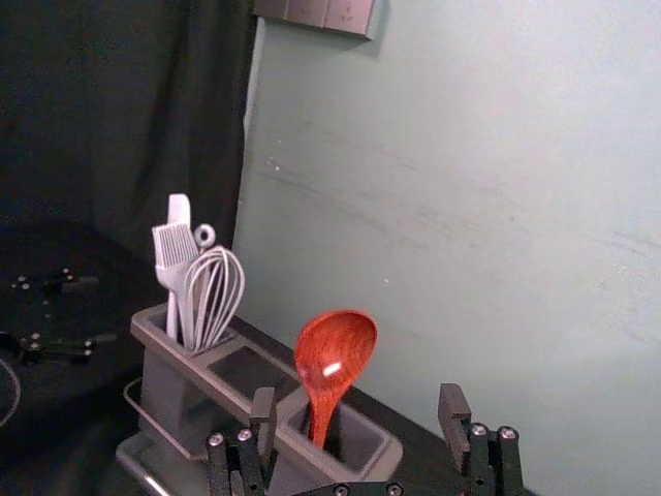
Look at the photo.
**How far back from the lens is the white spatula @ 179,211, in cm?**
The camera is separated from the white spatula @ 179,211 by 34.2 cm.

